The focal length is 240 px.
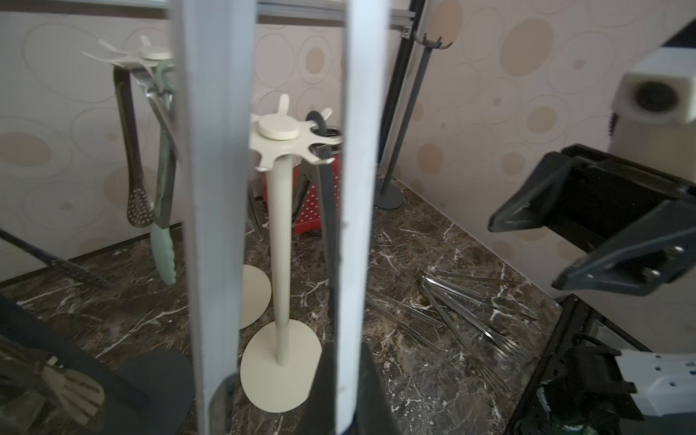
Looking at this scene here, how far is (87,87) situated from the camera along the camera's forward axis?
40.0 centimetres

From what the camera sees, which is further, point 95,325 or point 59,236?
point 59,236

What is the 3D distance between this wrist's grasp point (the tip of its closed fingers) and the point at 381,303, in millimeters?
466

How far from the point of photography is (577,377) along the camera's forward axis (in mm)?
375

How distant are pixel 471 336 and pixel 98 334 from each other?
2.300ft

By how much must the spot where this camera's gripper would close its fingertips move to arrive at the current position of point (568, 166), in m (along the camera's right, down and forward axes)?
(0.180, -0.088, 0.100)

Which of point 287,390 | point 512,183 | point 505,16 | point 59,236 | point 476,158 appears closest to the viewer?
point 287,390

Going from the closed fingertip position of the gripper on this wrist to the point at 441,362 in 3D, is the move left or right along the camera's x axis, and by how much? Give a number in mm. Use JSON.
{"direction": "right", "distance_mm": 186}

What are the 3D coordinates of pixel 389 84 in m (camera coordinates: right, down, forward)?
(0.151, -0.424, 0.831)

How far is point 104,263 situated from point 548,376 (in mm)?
918

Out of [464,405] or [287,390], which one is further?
[464,405]

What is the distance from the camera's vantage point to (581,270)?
0.15 m

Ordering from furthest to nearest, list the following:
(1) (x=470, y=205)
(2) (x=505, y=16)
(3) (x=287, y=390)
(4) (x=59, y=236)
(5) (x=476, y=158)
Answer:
(1) (x=470, y=205) > (5) (x=476, y=158) > (2) (x=505, y=16) > (4) (x=59, y=236) > (3) (x=287, y=390)

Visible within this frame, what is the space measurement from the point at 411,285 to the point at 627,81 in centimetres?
49.1

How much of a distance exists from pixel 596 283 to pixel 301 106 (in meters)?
0.67

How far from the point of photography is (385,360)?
0.46 m

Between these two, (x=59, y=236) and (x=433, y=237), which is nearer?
(x=59, y=236)

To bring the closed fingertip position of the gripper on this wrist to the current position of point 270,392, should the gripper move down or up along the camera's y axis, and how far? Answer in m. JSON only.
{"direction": "down", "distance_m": 0.216}

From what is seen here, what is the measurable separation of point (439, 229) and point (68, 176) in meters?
0.85

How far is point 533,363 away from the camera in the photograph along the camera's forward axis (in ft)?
1.63

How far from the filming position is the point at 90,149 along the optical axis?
0.45 m

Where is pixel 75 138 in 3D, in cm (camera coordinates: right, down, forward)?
(-47.3, -12.9, 42.5)

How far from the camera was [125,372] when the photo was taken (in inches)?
15.02

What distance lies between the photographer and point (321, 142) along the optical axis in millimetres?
164

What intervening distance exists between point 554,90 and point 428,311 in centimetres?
54.6

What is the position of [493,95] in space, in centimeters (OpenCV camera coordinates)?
(39.2, -30.1, 64.2)

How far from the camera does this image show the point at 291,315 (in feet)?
1.61
